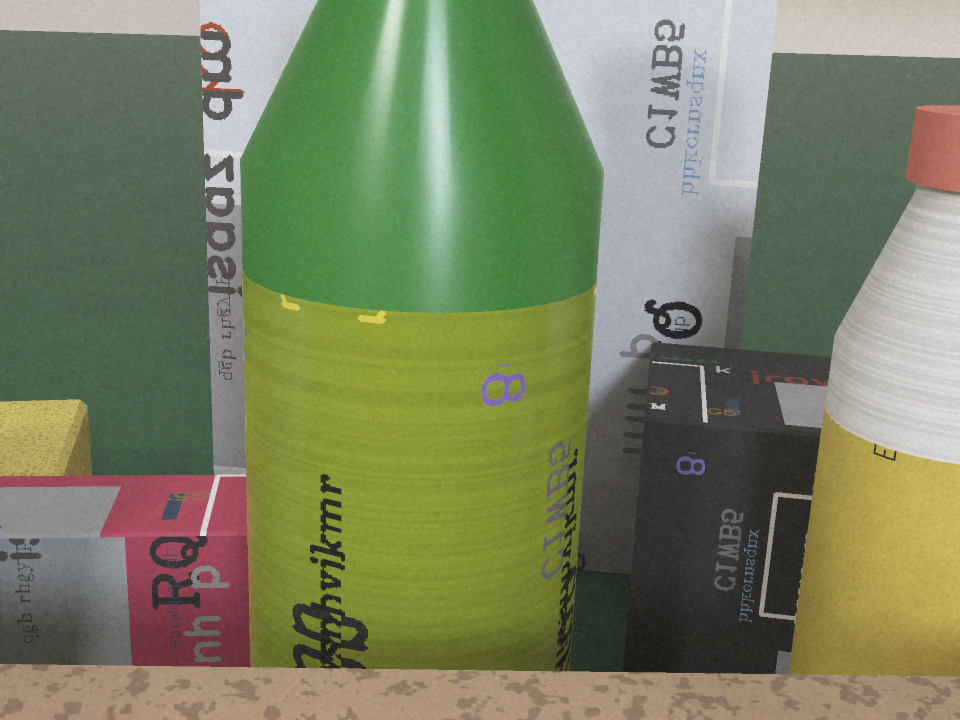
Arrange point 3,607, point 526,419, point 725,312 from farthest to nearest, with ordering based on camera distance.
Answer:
point 725,312
point 3,607
point 526,419

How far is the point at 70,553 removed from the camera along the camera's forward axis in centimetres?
26.1

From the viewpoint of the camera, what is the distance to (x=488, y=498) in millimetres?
195

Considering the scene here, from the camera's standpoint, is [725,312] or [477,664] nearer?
[477,664]

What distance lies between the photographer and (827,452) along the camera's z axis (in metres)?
0.23

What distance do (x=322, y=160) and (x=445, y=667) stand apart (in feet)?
0.29

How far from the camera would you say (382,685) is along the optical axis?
0.509 ft

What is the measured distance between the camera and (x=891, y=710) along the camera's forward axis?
15.4 cm

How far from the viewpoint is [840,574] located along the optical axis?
22.5 cm

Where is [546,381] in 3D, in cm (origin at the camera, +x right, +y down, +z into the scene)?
(1.1, 0.4, 19.5)

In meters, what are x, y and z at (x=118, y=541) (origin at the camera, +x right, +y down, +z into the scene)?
(-0.081, 0.041, 0.261)

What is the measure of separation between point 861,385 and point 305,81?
4.50 inches

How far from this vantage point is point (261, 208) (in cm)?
19.0

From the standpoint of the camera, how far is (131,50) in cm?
314.7

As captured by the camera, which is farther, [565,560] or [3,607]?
[3,607]

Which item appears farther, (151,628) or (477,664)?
(151,628)

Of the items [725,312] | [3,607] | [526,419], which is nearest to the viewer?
[526,419]

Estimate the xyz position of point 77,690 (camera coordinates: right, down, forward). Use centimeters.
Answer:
(-5.3, 4.3, 15.1)

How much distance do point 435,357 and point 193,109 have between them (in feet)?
5.14

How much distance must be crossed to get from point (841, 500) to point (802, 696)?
74 millimetres

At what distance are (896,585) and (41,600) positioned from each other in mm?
184

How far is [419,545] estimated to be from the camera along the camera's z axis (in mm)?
194

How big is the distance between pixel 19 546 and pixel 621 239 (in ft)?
0.56
